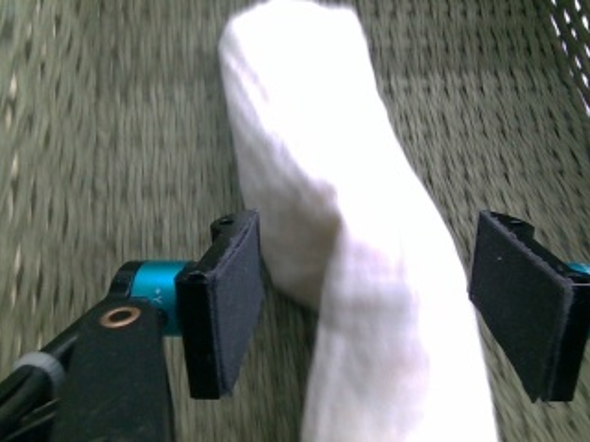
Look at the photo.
Operator: need distance point column 297, row 256 to point column 150, row 321
Use inches.
Robot: Around 4.3 in.
Operator: Can you tell how much farther the camera is from point column 200, row 148 than from point column 297, row 256? Use inches.
Robot: Around 1.2 in.
Operator: Need depth of point column 526, row 56 from the camera. Use inches.
Robot: Around 8.9 in.
Operator: What's the 3D distance point column 460, row 374 to point column 589, row 236? Use inches.
Robot: Around 4.6 in.
Operator: the depth at point column 150, row 321? Use inches.
Robot: Around 2.5 in.
Operator: Distance of point column 74, row 133 from the lens? Use inches.
Robot: Around 7.5 in.
Operator: closest to cam between point column 460, row 374 and point column 589, row 236?
Robot: Point column 460, row 374.
